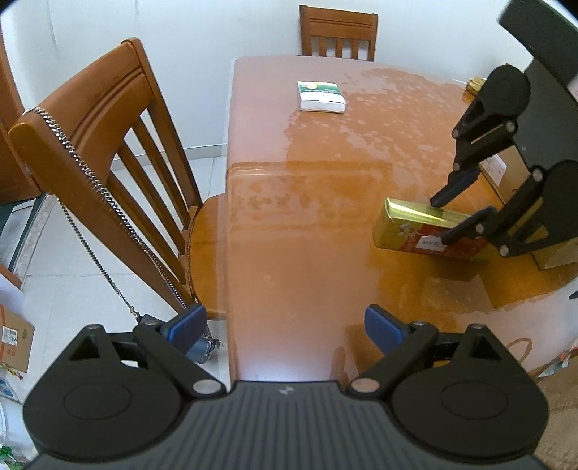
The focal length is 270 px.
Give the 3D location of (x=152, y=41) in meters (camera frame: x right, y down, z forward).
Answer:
(-0.588, -0.883, 0.817)

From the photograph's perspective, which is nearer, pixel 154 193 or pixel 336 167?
pixel 336 167

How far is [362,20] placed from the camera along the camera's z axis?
2.687 feet

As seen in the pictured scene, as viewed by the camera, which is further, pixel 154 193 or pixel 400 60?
pixel 400 60

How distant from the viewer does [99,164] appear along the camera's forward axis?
0.278 m

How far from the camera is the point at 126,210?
1.165ft

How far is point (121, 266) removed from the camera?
3.290ft

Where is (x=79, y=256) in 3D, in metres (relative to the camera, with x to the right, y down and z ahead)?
(-1.000, 0.056, 1.015)

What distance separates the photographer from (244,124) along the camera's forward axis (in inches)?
13.30

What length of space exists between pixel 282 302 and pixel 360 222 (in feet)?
0.345

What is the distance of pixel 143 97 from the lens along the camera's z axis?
0.395 m

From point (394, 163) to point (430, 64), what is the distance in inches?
48.31

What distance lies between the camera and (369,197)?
0.261 metres

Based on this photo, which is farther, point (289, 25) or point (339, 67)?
point (289, 25)

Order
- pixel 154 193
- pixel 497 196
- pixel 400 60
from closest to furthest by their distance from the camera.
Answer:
1. pixel 497 196
2. pixel 154 193
3. pixel 400 60

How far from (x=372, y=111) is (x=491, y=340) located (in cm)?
40.3

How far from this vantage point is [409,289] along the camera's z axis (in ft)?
0.662

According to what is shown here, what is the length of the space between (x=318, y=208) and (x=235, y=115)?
0.704 ft

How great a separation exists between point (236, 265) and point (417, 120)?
0.387 metres

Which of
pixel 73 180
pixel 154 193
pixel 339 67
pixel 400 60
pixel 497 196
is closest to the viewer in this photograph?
pixel 73 180

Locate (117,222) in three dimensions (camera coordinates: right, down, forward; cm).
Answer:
(-20.7, -2.7, 28.1)

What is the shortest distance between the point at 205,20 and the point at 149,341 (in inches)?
48.38

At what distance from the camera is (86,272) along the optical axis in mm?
969
